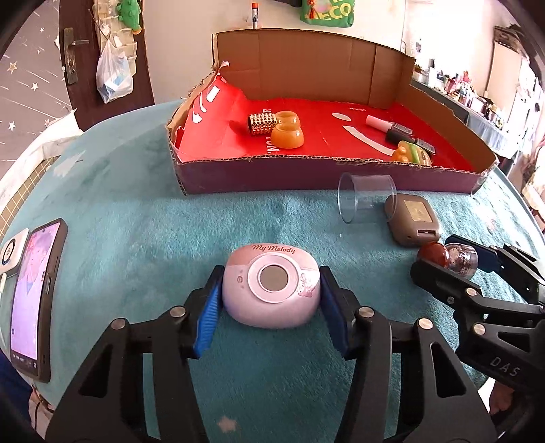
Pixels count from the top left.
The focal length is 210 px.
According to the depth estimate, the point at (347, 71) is 29.7 cm from the camera.
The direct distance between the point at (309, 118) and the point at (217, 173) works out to 19.6 cm.
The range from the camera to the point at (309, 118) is 27.8 cm.
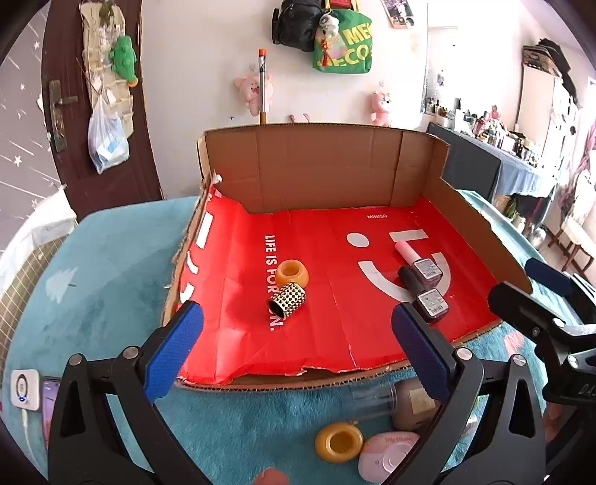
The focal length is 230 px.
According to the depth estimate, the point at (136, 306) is 21.5 cm from the camera.
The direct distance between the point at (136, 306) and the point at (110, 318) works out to 4.3 cm.
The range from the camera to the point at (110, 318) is 19.5 cm.
